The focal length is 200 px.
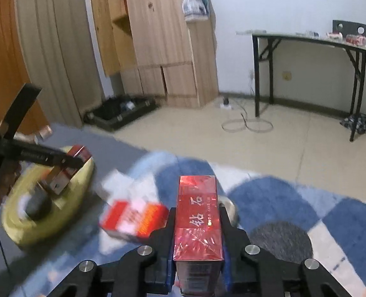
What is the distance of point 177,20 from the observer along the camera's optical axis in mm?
1466

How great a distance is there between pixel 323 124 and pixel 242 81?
913 millimetres

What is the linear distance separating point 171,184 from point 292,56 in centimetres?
172.1

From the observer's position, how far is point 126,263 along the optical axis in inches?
2.62

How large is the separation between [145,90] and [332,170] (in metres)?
1.93

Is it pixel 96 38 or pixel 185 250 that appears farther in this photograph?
pixel 96 38

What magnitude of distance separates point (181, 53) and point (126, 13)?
1.03 metres

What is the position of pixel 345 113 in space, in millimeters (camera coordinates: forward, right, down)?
(1311, 1463, -353)

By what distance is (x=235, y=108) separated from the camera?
1749 mm

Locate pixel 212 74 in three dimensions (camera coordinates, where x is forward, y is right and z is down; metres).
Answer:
(1.913, 0.293, -0.766)

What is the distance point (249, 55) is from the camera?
1.68 metres

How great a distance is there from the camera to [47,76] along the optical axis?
1591 millimetres

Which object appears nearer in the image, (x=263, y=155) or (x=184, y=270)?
(x=184, y=270)

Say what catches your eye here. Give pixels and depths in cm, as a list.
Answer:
- basin [45,225]: 27.8 cm
- black round disc [280,241]: 13.8 cm
- bright red box [199,219]: 9.3 cm

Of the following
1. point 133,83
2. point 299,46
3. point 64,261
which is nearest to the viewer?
point 64,261

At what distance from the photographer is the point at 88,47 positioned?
1.88 metres

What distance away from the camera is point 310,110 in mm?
1534

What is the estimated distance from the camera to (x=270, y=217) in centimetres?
20.4
